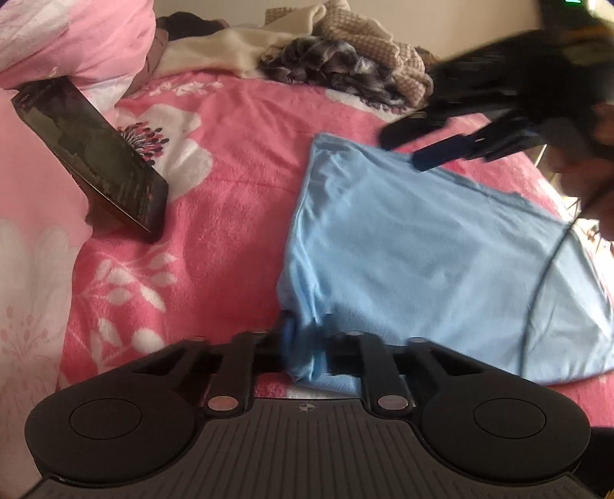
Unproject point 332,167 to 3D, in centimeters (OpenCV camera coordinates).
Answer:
(2.4, -8.3, 26.5)

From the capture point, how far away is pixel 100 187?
5.93 inches

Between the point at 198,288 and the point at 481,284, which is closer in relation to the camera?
the point at 198,288

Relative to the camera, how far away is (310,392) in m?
0.141

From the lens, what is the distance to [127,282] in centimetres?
15.4

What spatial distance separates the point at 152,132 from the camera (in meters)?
0.278

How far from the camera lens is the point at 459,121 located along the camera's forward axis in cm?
55.6

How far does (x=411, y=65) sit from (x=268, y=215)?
22.77 inches

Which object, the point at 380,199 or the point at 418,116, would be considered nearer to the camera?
the point at 418,116

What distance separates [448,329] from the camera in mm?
183

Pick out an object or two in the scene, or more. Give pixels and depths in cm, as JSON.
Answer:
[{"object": "bed", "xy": [238, 161], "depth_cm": 26.4}, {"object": "blue garment", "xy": [422, 249], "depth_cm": 22.8}]

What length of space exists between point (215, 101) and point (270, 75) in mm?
168

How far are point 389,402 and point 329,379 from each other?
87 mm

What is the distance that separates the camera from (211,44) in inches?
16.22

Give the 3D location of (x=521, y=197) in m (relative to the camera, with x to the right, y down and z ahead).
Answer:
(0.325, -0.086, 0.341)

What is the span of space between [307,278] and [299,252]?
2.3cm

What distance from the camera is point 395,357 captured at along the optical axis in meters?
0.089

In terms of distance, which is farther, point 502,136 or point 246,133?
point 246,133
